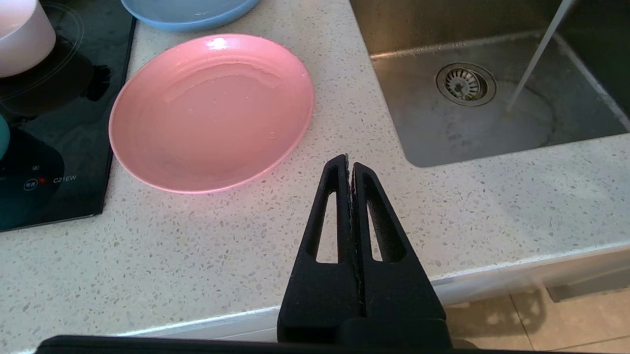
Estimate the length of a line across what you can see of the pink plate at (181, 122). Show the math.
Physical span ≈ 20.6 cm
Edges: (112, 146), (311, 80)
Span in pixels = √((311 − 112)² + (146 − 80)²) = 210 px
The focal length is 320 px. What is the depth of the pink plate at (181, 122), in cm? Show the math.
Depth = focal length × physical span / span in pixels = 320 × 20.6 / 210 = 31.4 cm
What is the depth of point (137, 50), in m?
0.40
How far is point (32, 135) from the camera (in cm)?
34.3
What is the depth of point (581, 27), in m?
0.64
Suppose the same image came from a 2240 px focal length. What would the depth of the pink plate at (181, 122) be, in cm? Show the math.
Depth = focal length × physical span / span in pixels = 2240 × 20.6 / 210 = 219.7 cm
